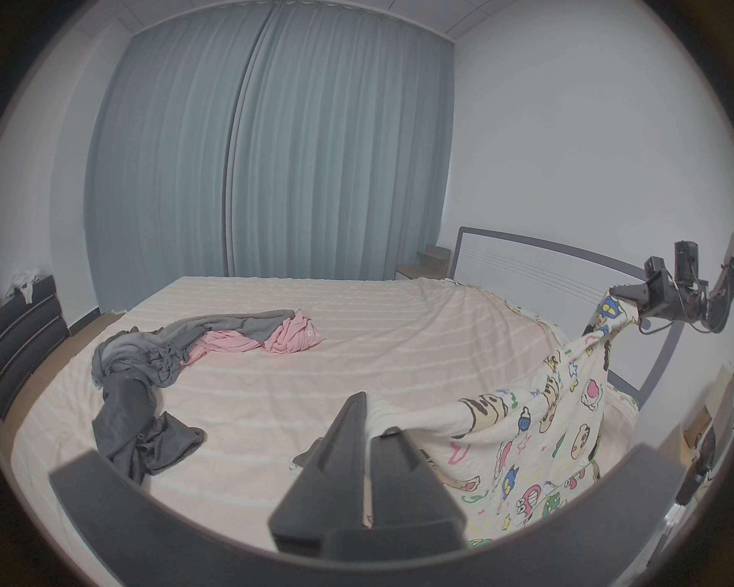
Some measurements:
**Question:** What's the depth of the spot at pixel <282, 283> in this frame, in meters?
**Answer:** 1.110 m

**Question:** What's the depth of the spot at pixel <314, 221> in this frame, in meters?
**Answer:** 1.373 m

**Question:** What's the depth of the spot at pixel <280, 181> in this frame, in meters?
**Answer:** 1.199 m

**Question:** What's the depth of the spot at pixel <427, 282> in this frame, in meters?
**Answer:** 1.337 m

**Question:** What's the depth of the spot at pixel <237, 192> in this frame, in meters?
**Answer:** 1.128 m

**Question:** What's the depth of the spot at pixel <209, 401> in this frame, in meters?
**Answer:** 0.332 m

